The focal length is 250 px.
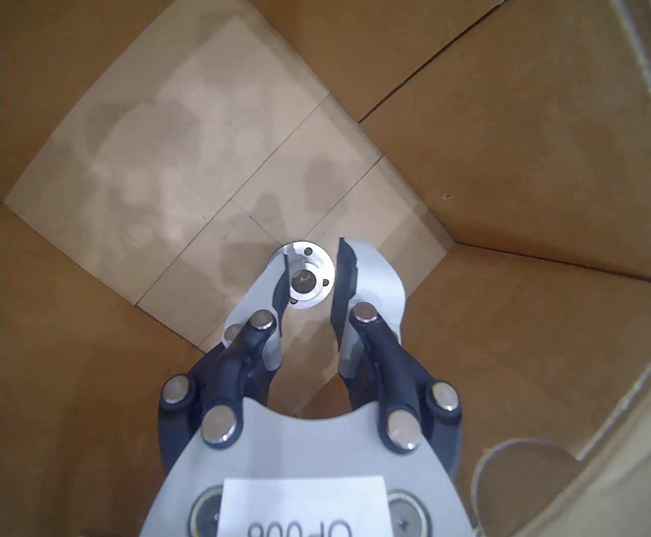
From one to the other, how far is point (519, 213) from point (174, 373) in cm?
24.2

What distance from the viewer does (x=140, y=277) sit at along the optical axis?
0.596 ft

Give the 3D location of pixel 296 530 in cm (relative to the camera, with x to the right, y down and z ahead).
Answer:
(-0.3, 5.0, 4.2)

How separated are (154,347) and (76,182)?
12.6cm

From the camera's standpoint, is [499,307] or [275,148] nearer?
[499,307]

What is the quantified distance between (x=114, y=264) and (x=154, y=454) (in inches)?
5.15

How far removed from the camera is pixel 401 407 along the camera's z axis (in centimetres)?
6.0

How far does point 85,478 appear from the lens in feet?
0.282

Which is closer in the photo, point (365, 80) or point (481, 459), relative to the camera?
point (481, 459)

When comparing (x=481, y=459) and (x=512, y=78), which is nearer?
(x=512, y=78)

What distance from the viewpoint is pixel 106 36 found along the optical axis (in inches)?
5.21

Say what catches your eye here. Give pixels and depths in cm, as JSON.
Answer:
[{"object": "flange", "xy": [304, 285], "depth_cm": 19.5}]

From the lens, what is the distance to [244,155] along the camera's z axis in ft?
0.588

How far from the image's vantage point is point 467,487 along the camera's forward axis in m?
0.106

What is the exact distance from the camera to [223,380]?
6.7 cm

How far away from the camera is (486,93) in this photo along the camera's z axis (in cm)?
9.7

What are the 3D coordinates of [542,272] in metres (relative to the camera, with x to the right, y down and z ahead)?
(0.146, 0.007, 0.145)

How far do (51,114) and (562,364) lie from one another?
32.5 cm
